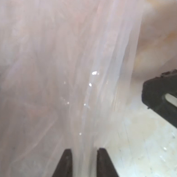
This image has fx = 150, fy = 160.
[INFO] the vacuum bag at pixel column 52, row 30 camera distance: 0.156 m.
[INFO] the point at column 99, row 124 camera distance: 0.149 m.
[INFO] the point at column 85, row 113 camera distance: 0.149 m.
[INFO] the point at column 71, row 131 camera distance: 0.146 m.
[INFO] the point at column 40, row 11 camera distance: 0.158 m.
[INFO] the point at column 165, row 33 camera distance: 0.164 m.
